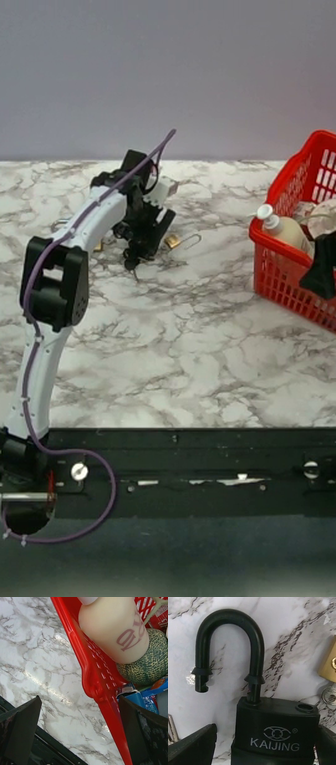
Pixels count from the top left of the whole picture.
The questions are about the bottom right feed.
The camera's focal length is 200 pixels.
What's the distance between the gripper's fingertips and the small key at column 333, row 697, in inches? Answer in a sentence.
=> The straight-line distance between the gripper tips and the small key at column 333, row 697 is 2.1 inches.
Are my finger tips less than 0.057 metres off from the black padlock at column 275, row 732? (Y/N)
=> Y
